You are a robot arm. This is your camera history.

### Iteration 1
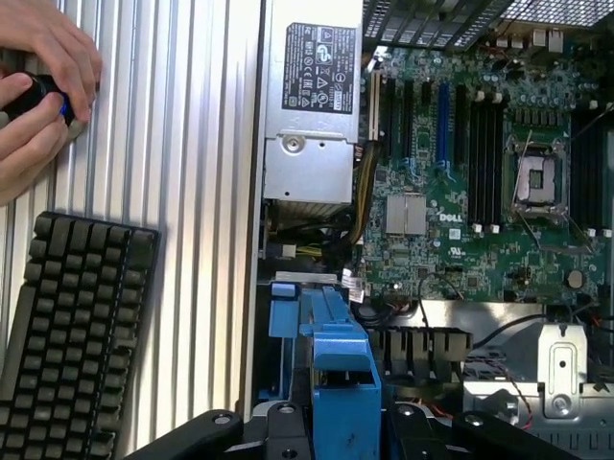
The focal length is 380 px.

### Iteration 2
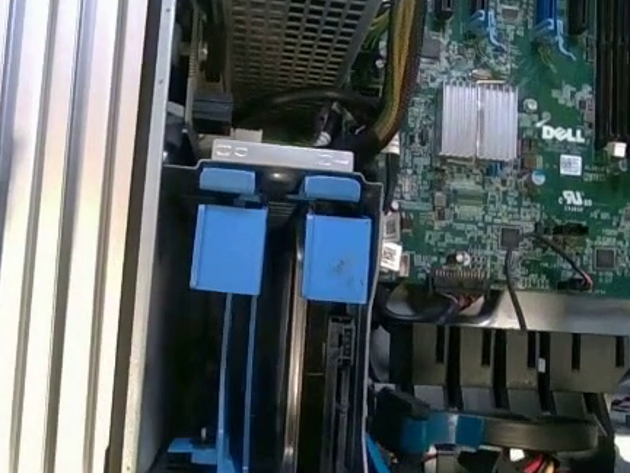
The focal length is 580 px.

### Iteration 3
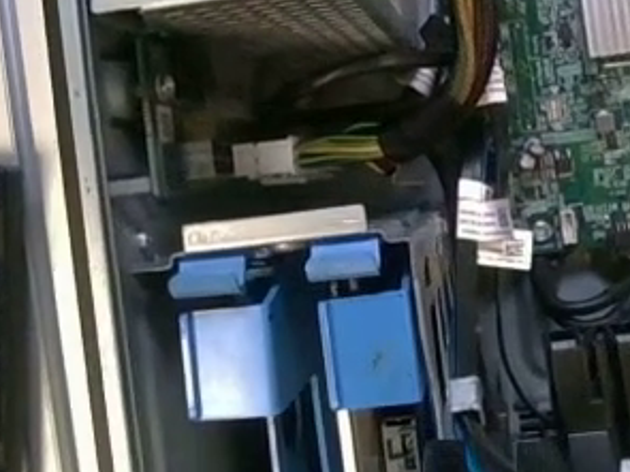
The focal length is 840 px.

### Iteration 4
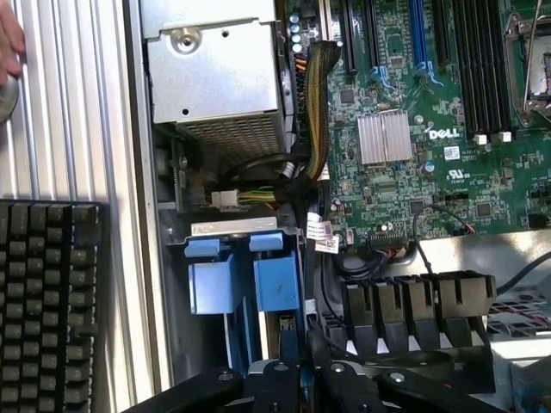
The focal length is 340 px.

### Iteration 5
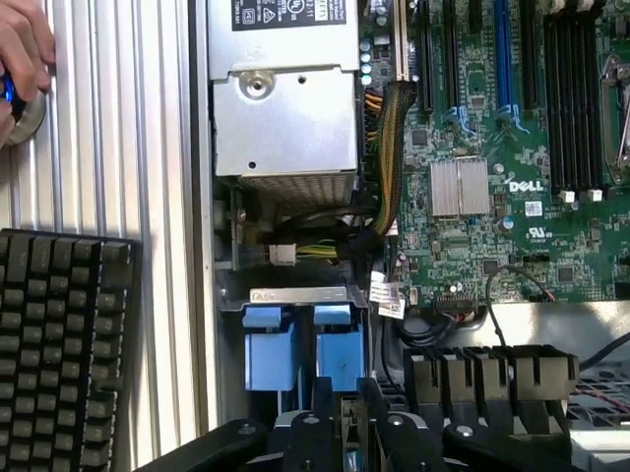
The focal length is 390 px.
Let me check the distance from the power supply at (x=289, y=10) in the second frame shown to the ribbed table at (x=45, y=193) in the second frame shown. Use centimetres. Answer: 19.9 cm
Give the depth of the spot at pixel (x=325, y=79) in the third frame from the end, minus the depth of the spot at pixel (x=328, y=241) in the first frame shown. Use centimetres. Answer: -14.1 cm
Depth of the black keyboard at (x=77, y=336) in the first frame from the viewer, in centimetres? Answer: 37.3 cm
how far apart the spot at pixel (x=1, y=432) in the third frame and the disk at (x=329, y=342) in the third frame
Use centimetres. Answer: 22.6 cm
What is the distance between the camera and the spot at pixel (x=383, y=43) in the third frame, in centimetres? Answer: 27.5 cm
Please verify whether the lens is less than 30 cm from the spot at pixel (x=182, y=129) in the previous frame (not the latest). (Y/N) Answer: Y
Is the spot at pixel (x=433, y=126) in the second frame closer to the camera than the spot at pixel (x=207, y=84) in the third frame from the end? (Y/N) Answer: N
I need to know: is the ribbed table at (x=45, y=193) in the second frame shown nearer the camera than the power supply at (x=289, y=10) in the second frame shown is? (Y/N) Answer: N
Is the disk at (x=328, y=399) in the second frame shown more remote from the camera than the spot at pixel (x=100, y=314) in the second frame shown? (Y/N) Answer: N
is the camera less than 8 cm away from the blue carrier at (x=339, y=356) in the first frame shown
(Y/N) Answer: N
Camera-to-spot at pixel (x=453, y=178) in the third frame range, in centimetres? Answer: 28.2 cm
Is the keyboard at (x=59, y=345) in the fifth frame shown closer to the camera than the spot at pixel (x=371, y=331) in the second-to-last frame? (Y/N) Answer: N
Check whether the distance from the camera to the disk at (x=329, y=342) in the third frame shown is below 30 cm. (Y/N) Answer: Y
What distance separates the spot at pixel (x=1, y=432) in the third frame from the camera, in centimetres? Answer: 37.4 cm
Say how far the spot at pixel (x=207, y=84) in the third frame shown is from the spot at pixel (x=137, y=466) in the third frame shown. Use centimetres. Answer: 10.1 cm
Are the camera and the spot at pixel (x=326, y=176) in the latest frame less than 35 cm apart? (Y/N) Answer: Y
